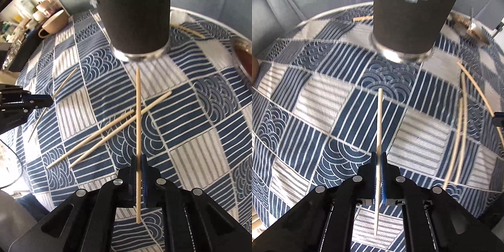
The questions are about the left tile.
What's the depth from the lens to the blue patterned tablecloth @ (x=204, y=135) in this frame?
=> 0.13 m
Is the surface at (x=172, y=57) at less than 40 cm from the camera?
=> Yes
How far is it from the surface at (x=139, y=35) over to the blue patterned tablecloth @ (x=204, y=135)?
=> 0.17 m
